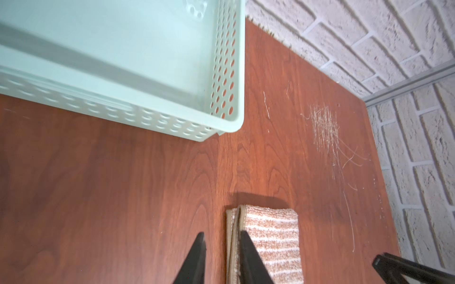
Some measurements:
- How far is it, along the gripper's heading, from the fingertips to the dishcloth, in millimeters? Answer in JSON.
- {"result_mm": 85}
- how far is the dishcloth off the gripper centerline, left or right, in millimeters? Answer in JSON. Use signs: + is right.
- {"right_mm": 64}
